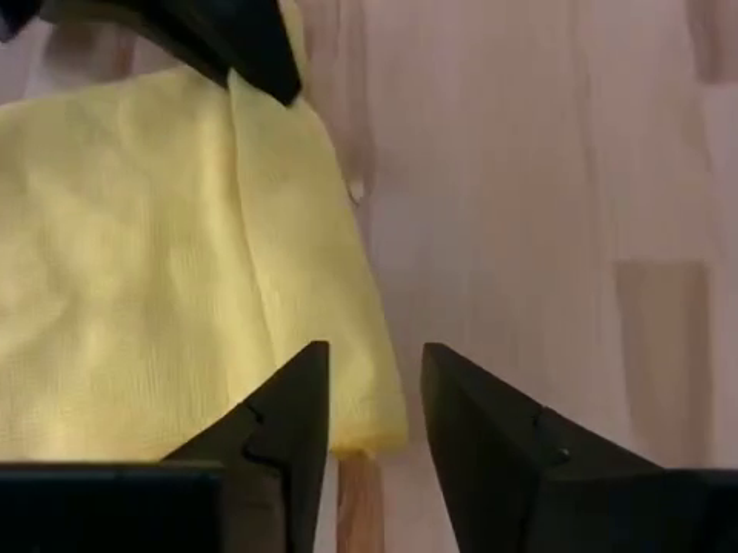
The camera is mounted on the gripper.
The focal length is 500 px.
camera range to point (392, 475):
15.6 centimeters
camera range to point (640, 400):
16.3 centimeters
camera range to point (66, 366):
15.6 centimeters
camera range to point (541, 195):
17.8 centimeters
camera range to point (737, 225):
17.6 centimeters
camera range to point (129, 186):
17.0 centimeters
